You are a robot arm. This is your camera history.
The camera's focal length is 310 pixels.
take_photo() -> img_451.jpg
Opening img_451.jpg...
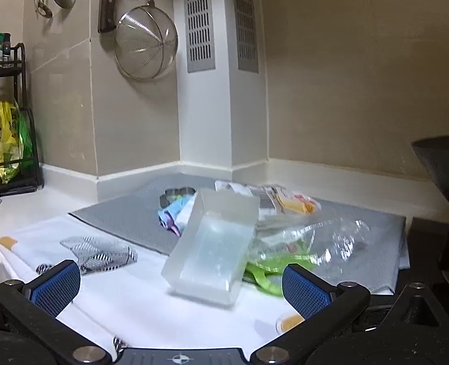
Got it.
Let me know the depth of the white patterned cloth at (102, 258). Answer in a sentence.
The distance between the lens and the white patterned cloth at (102, 258) is 34.1 cm.

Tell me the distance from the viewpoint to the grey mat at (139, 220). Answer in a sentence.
Measured from the camera, the grey mat at (139, 220) is 48.3 cm away.

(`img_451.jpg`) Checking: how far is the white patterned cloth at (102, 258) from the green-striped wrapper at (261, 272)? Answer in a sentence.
The Euclidean distance from the white patterned cloth at (102, 258) to the green-striped wrapper at (261, 272) measures 18.4 cm.

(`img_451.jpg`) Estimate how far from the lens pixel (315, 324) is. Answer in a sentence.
Seen from the camera, pixel (315, 324) lies at a depth of 6.8 cm.

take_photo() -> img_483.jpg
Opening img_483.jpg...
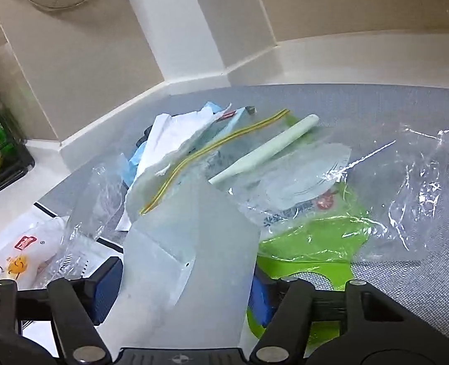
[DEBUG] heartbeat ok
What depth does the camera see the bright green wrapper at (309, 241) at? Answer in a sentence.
The scene depth at the bright green wrapper at (309, 241) is 17.0 cm.

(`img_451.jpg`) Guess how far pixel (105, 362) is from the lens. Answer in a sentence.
Pixel (105, 362) is at a depth of 5.2 cm.

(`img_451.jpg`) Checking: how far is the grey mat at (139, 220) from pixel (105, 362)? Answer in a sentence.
The actual distance between the grey mat at (139, 220) and pixel (105, 362) is close to 44.6 cm.

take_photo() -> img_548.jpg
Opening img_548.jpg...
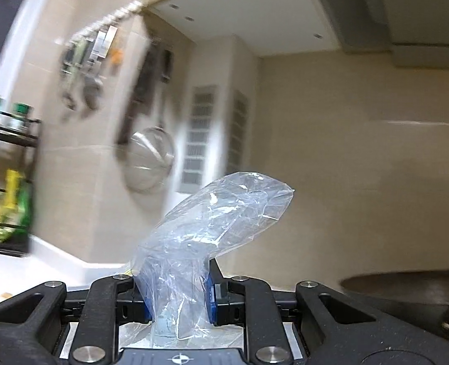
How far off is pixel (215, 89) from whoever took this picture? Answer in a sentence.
The scene depth at pixel (215, 89) is 84.2 cm.

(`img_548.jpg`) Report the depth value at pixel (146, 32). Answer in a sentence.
The camera sees pixel (146, 32) at a depth of 74.9 cm.

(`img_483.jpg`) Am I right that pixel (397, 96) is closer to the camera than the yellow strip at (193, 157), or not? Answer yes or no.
no

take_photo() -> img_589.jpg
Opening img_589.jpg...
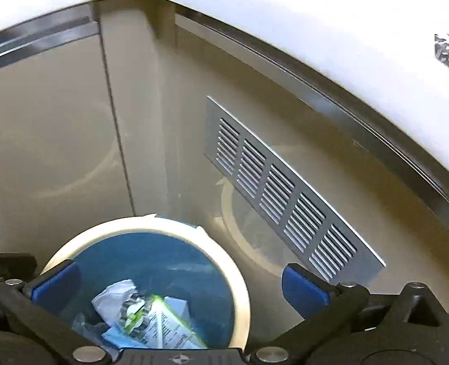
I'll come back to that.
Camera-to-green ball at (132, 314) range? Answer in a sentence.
Looking through the camera, the green ball at (132, 314) is about 48.5 cm away.

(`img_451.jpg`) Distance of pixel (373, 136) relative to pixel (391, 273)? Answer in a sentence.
The vector from pixel (391, 273) to pixel (373, 136) has a length of 40.1 cm.

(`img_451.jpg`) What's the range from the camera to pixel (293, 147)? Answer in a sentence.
The image puts pixel (293, 147) at a depth of 71.0 cm.

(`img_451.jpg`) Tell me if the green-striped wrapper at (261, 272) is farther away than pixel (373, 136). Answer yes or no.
no

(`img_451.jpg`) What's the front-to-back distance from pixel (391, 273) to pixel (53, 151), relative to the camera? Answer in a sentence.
The additional distance from the camera to pixel (53, 151), beyond pixel (391, 273), is 43.4 cm.

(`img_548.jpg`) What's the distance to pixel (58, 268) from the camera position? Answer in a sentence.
Judging by eye, pixel (58, 268) is 69.4 cm from the camera.

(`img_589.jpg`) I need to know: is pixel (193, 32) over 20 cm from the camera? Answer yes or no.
yes

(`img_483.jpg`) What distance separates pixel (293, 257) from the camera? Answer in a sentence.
Relative to the camera, pixel (293, 257) sits at a depth of 17.1 cm.

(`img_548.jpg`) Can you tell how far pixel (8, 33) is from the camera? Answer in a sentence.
The depth of pixel (8, 33) is 87.5 cm.

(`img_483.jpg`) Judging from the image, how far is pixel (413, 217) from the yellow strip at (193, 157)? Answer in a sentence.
Pixel (413, 217) and the yellow strip at (193, 157) are 16.0 cm apart.

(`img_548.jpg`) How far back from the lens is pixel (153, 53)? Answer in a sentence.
Judging by eye, pixel (153, 53) is 75.4 cm from the camera.

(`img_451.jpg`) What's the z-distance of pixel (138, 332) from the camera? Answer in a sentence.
In camera coordinates, pixel (138, 332) has a depth of 21.4 cm.

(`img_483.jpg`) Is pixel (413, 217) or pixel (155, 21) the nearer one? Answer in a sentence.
Of pixel (155, 21) and pixel (413, 217), the one nearer the lens is pixel (413, 217).

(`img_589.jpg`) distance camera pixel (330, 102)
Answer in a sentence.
Measured from the camera, pixel (330, 102) is 20.5 cm away.

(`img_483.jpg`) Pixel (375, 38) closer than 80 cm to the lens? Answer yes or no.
yes

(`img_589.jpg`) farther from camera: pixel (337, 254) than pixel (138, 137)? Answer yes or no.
no

